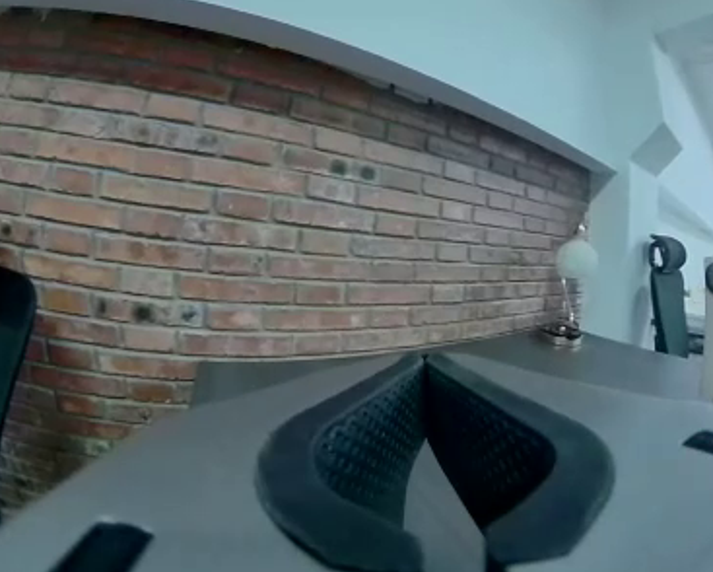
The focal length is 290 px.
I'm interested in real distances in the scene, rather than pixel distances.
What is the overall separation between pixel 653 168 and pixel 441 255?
3.922 feet

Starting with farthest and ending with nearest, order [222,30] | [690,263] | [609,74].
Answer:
[690,263] > [609,74] > [222,30]

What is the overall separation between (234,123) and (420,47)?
43.3 cm

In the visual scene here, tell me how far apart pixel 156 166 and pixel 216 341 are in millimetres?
371

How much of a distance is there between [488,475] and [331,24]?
650 mm

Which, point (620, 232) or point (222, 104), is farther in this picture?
point (620, 232)

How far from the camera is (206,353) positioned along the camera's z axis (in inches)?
24.75

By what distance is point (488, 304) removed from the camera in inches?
34.14

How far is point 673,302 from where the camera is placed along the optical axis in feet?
2.643

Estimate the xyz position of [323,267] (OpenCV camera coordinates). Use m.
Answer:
(-0.074, -0.040, 0.671)

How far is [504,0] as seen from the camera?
0.516m

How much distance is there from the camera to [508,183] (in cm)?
80.5

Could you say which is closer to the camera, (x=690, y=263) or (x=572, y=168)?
(x=572, y=168)

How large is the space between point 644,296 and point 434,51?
1346 mm

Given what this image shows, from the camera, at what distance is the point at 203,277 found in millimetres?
595

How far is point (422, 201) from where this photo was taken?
718 millimetres

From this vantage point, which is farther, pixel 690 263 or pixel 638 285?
pixel 690 263

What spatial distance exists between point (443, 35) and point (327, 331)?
2.462 feet

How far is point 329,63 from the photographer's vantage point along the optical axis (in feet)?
1.704

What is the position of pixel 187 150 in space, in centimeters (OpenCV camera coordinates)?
(-35.0, -24.9, 52.6)

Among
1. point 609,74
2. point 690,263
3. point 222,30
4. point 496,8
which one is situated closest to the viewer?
point 222,30

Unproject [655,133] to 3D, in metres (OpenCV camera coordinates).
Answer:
(1.156, -0.538, 0.663)

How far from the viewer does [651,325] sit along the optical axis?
1.008 m
